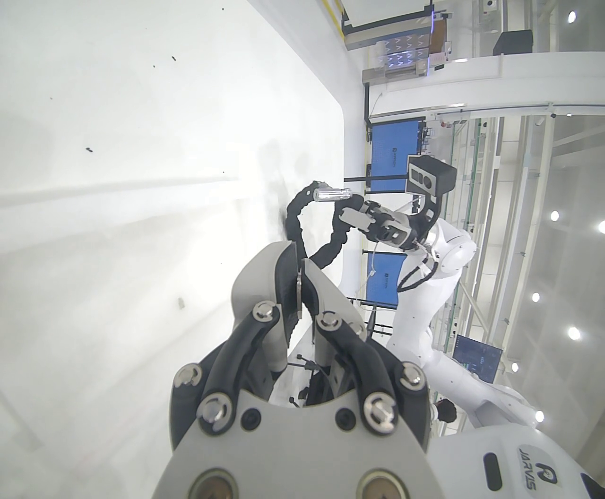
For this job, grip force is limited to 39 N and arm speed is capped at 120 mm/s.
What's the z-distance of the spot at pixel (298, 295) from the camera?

Roughly 0.4 feet.

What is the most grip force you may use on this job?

You may use at most 39 N of grip force.

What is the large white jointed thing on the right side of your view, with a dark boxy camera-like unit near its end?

It is another robot arm.

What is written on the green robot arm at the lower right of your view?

The arm at the lower right is white, not green, and it reads "JARVIS".

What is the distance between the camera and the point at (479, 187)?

Roughly 13.8 feet.

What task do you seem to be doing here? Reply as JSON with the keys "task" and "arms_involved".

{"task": "handling a black, flexible, bunched-up item over a white surface", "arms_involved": 2}

